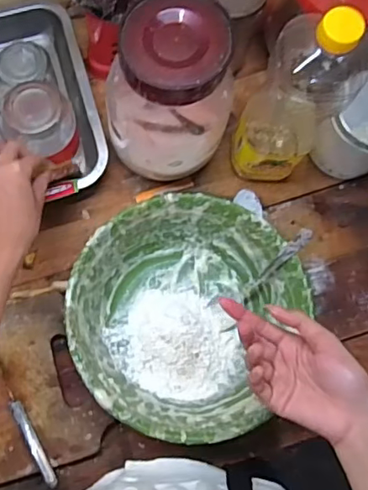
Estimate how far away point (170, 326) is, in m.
0.53
